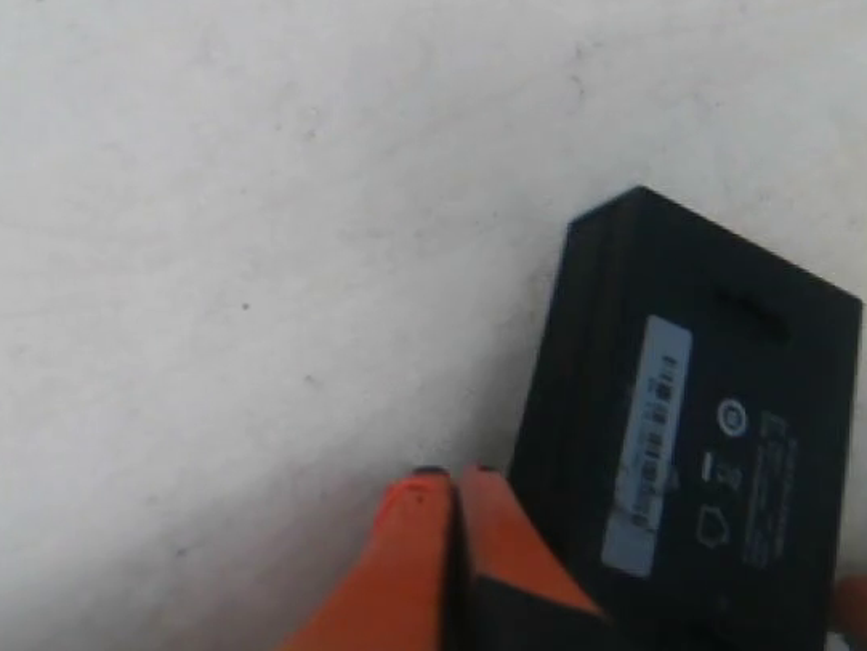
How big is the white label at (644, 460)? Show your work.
Real size ≈ 3.8 cm
Edges: (624, 572), (670, 323)
Size in pixels = √((670 − 624)² + (572 − 323)²) = 253 px
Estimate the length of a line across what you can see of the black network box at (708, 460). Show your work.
Real size ≈ 5.5 cm
Edges: (519, 436), (844, 478)
Size in pixels = √((844 − 519)² + (478 − 436)²) = 328 px
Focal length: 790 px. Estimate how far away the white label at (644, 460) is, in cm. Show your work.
Distance = focal length × real size / size in pixels = 790 × 3.8 / 253 = 11.9 cm
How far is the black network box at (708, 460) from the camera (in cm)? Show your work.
Distance = focal length × real size / size in pixels = 790 × 5.5 / 328 = 13.2 cm
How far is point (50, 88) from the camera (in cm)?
11.9
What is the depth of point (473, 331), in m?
0.142
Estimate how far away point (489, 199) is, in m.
0.148
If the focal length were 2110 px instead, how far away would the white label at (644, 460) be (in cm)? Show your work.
Distance = focal length × real size / size in pixels = 2110 × 3.8 / 253 = 31.7 cm
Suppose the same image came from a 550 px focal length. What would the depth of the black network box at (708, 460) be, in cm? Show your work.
Distance = focal length × real size / size in pixels = 550 × 5.5 / 328 = 9.2 cm
